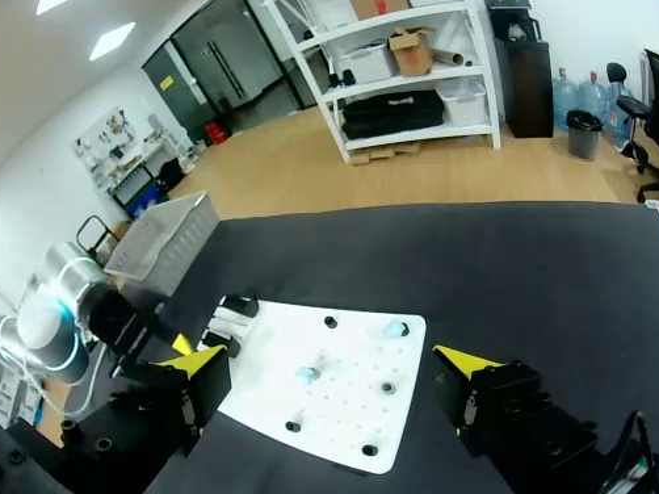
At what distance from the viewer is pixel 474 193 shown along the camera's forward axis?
135.8 centimetres

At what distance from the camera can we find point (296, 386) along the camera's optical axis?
0.266 meters

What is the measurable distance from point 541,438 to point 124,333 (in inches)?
16.14

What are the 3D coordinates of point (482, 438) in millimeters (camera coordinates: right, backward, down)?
(44, -57, 55)

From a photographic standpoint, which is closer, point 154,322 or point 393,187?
point 154,322

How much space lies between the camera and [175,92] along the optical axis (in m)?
3.756

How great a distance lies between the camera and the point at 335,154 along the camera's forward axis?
2267mm

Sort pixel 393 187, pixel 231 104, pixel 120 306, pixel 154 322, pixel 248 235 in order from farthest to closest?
pixel 231 104 → pixel 393 187 → pixel 248 235 → pixel 154 322 → pixel 120 306

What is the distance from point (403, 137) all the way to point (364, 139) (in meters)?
0.298

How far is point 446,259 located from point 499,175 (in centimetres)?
142.9

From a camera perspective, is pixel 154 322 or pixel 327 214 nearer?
pixel 154 322

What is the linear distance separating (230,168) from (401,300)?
3298mm

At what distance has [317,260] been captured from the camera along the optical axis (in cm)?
38.9

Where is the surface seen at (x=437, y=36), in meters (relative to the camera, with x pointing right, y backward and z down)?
(0.709, -1.371, -1.436)

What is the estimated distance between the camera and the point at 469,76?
1467 millimetres

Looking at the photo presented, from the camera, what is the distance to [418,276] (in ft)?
1.000

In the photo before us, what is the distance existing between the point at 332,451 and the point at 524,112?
80.34 inches

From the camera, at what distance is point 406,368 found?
235 mm

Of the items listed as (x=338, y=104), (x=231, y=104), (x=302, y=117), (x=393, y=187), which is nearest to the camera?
(x=393, y=187)

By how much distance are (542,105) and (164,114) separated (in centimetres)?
534.2

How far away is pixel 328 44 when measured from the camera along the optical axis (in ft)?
5.532

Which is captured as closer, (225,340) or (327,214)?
(225,340)

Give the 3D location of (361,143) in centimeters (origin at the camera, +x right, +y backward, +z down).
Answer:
(23.3, -195.6, -76.5)
